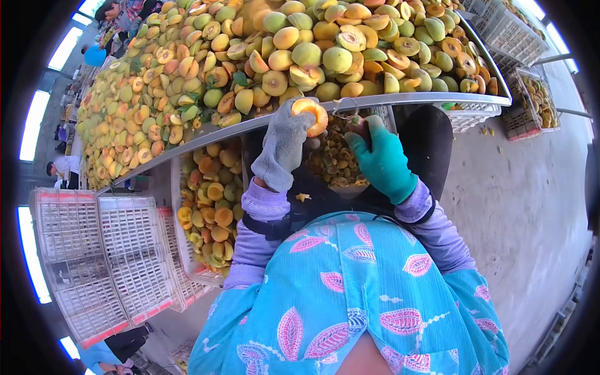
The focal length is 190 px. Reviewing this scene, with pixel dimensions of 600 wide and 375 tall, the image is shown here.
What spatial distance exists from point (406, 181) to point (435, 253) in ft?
0.438

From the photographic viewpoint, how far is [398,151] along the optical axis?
0.844 ft

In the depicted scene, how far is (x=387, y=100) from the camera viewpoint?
1.116ft

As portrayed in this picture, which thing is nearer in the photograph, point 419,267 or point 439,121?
point 419,267

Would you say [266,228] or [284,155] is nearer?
[284,155]

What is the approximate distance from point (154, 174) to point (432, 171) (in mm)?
1470

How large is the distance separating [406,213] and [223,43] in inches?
23.26

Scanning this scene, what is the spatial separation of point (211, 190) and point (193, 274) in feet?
1.226

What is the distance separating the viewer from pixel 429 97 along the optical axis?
0.330 metres

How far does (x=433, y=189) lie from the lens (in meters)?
0.364

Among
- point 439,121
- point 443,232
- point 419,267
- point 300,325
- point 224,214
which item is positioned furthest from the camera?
point 224,214

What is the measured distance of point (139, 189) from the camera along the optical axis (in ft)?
3.022

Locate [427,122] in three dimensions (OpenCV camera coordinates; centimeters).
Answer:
(26.7, -14.6, 35.5)

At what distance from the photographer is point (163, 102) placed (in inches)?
17.31

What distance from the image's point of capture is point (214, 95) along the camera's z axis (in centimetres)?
43.1

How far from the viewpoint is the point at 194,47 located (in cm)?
38.5

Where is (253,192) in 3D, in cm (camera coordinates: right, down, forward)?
(-8.4, 0.9, 28.3)

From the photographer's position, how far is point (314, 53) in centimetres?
31.1

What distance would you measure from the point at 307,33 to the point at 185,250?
81.2 cm

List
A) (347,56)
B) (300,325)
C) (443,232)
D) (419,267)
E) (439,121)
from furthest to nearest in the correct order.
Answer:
1. (439,121)
2. (347,56)
3. (443,232)
4. (419,267)
5. (300,325)

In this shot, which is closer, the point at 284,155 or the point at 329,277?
the point at 329,277

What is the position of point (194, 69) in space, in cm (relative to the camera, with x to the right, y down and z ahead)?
(-32.0, -32.8, 38.9)

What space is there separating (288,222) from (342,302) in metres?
0.193
